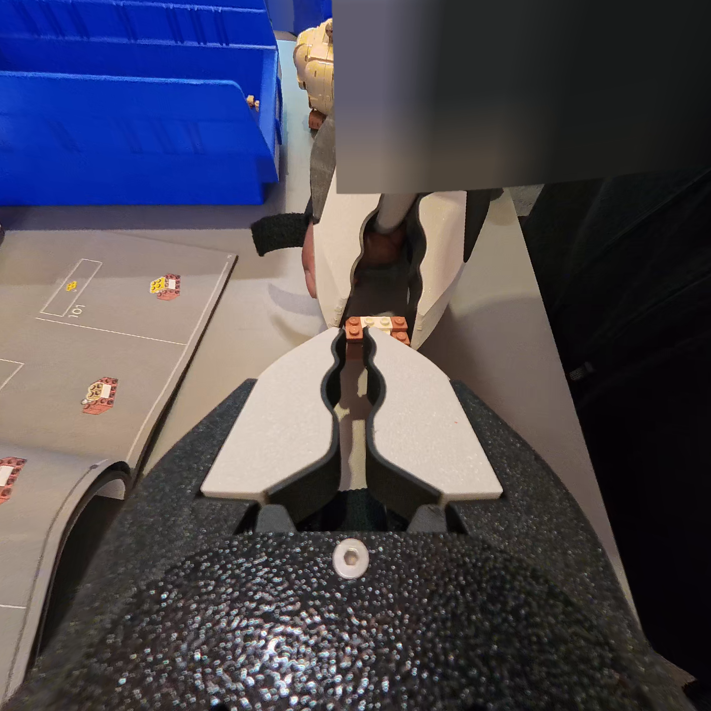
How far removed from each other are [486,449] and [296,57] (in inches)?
16.04

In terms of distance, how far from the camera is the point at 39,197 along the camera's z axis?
0.866ft

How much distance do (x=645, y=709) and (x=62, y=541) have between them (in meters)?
0.202

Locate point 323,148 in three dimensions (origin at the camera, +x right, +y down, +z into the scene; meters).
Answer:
(-0.016, -0.106, 0.152)

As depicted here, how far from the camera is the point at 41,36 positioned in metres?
0.305

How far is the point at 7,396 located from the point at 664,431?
1.321 ft

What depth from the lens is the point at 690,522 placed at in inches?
6.50

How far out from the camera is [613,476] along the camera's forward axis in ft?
0.670

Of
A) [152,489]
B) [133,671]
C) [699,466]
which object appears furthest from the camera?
[699,466]

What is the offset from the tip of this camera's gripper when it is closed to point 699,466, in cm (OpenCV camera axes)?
(18.3, 7.0, 1.5)

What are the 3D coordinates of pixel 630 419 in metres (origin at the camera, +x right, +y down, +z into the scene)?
(0.176, 0.041, 0.191)

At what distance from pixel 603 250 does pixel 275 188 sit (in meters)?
0.290

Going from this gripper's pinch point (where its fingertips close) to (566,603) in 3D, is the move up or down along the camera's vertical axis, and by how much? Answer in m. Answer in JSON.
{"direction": "down", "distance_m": 0.048}

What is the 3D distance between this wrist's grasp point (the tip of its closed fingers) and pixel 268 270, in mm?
152

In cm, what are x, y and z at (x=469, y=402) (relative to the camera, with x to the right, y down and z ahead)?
(3.3, 1.4, 8.6)

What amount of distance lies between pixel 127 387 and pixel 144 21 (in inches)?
15.02

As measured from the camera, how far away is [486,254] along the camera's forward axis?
28.5 centimetres

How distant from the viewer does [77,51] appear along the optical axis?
1.037 ft

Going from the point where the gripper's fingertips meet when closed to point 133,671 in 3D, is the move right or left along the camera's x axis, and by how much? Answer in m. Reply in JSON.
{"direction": "left", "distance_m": 0.028}

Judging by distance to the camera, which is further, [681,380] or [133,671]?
[681,380]

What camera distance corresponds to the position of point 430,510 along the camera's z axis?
59 mm

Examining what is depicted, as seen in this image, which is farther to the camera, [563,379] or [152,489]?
[563,379]

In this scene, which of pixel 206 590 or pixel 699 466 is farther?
pixel 699 466

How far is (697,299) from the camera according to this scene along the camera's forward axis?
0.155 m

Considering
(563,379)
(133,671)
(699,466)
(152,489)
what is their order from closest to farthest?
(133,671) < (152,489) < (699,466) < (563,379)

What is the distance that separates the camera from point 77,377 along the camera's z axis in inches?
7.93

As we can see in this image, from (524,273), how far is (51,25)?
530mm
